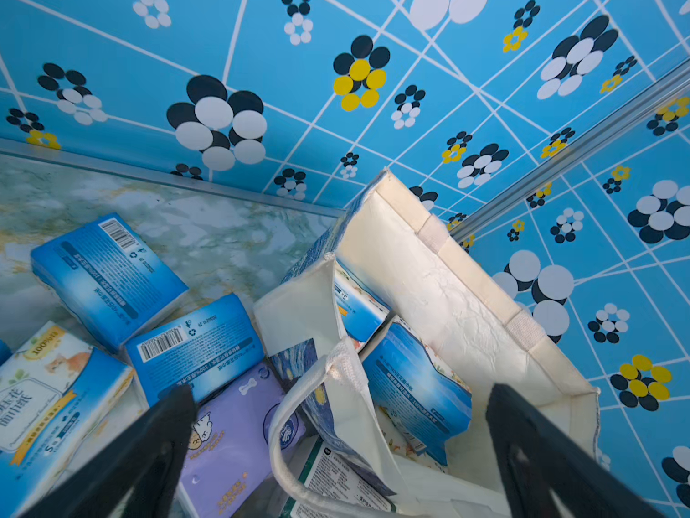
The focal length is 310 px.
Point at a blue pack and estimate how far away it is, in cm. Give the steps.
Location: (106, 275)
Endpoints: (67, 234), (154, 326)
Size in the image = sqrt((154 - 67)^2 + (326 - 234)^2) = 127 px
True size: about 13.6 cm
Depth = focal length * true size / size in the image = 310 * 13.6 / 127 = 33.2 cm
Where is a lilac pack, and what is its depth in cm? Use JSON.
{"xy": [225, 469], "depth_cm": 32.4}
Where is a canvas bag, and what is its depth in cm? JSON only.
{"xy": [389, 239], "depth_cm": 39.3}
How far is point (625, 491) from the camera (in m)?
0.055
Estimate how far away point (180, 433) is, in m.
0.094
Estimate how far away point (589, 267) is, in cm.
69.0
